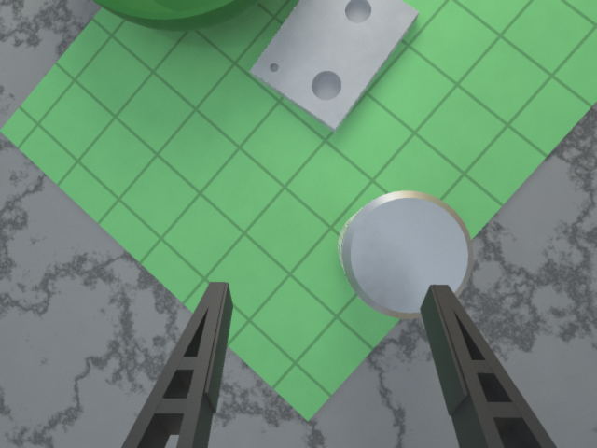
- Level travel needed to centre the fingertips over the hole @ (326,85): 14cm
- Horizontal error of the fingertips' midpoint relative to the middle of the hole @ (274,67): 17cm
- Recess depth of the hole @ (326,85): 1cm
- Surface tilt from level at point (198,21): 84 deg
